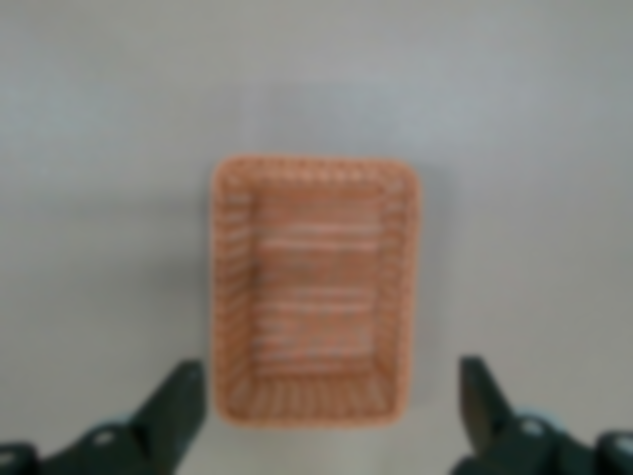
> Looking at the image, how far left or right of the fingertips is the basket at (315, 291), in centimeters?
Left 4.7 cm.
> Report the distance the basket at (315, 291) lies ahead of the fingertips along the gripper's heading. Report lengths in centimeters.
About 40.9 cm.
